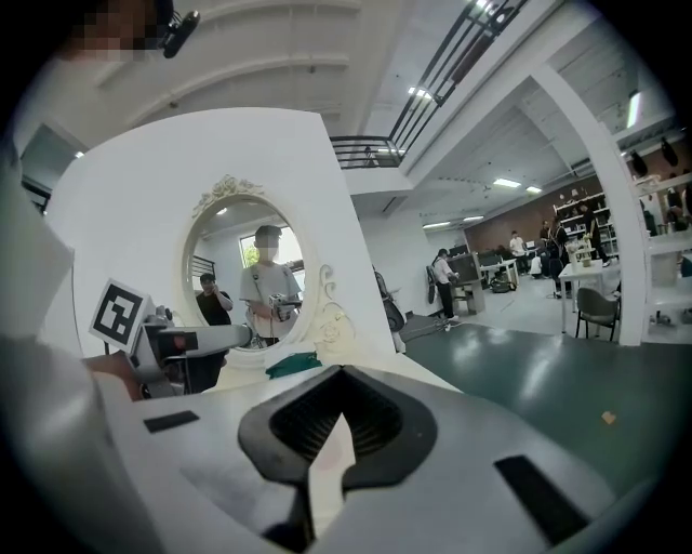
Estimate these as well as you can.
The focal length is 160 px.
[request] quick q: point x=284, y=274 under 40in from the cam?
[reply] Yes
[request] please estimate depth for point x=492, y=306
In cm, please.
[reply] 271.0cm.
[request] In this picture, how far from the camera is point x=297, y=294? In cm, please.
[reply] It's about 53.7cm away.
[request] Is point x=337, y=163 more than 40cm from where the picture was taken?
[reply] Yes
